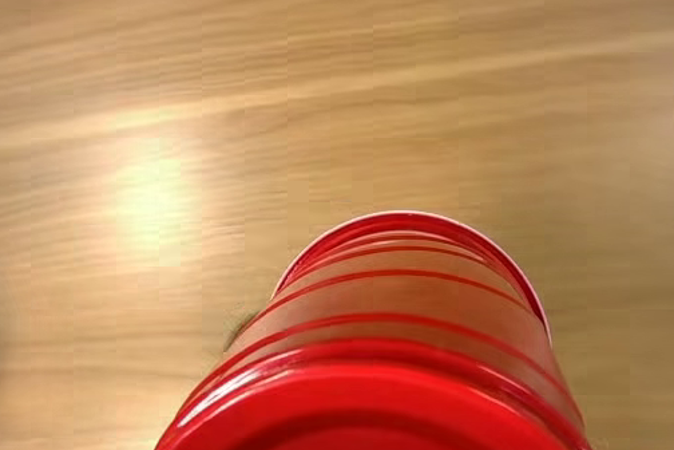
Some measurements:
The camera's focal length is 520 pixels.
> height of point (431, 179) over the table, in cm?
0
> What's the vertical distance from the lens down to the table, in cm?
30
